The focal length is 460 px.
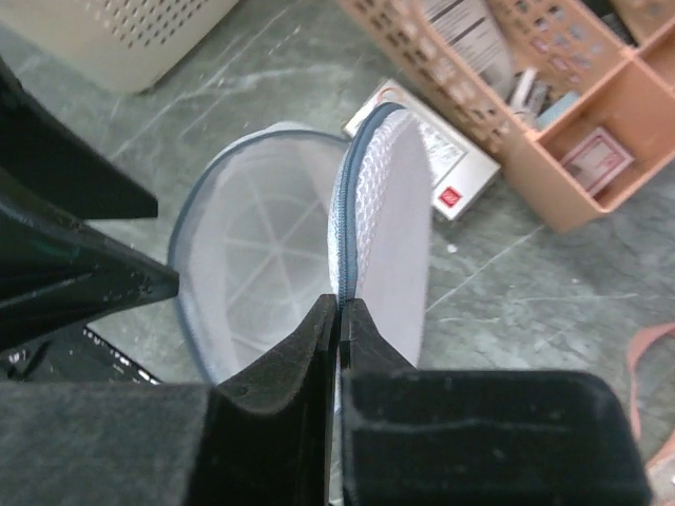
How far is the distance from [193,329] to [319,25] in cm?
29.7

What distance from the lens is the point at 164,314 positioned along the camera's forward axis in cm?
40.2

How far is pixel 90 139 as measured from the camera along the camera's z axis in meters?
0.43

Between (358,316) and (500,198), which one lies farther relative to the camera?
(500,198)

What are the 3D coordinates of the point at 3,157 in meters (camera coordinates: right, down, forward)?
(-0.150, -0.043, 0.211)

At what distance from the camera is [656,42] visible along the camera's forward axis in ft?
0.95

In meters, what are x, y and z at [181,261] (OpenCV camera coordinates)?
(-0.084, 0.005, 0.251)

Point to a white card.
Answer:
[434, 158]

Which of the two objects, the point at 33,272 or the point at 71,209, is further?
the point at 71,209

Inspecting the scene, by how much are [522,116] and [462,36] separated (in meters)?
0.08

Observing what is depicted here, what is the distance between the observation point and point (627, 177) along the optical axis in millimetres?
327

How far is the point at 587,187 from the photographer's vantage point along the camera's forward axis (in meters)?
0.34

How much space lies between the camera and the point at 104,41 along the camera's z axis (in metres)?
0.35

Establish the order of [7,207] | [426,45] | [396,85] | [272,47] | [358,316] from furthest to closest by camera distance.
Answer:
[272,47]
[396,85]
[426,45]
[7,207]
[358,316]

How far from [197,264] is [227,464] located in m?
0.22

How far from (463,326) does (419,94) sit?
0.20 meters

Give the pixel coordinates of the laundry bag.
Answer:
(254, 242)

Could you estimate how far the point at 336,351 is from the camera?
10.5 cm

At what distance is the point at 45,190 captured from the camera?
0.23 metres

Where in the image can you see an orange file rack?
[580,117]
